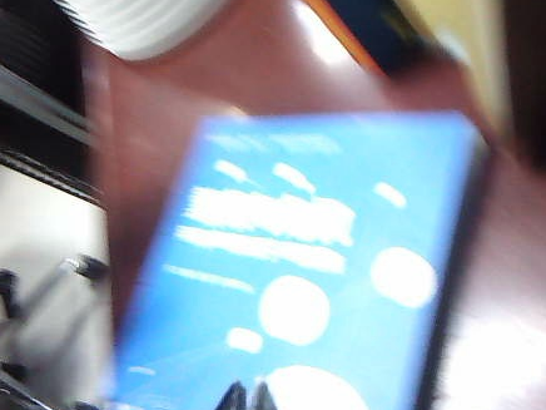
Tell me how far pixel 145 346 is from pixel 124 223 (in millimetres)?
98

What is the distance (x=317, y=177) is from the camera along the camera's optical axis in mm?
286

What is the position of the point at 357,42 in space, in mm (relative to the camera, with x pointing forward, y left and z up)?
(288, -44, 84)

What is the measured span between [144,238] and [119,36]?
0.168m

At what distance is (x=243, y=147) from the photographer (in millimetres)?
328

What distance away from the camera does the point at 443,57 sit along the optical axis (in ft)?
0.930

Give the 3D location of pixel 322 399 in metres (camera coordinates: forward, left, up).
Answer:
(0.245, -0.021, -0.082)

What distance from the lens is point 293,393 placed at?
0.254 meters

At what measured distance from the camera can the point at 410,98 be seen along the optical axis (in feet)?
0.937

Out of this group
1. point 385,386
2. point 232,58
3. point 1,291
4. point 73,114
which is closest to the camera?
point 385,386

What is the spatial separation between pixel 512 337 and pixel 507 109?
87 millimetres

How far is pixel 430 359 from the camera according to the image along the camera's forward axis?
0.232 m

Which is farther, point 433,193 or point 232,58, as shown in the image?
point 232,58

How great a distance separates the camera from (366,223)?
25.7cm

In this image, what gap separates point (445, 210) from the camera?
0.235 m

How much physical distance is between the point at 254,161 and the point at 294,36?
0.093 metres

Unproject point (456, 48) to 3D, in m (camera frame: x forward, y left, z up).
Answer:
(0.270, -0.089, 0.076)

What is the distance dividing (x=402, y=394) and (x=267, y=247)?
0.326ft

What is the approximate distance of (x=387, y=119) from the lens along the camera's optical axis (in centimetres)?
28.9

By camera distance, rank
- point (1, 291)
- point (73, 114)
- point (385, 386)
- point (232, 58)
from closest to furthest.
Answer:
1. point (385, 386)
2. point (232, 58)
3. point (73, 114)
4. point (1, 291)

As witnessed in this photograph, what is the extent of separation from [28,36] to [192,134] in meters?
0.235

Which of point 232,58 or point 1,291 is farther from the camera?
point 1,291

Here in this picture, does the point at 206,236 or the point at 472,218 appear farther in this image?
the point at 206,236
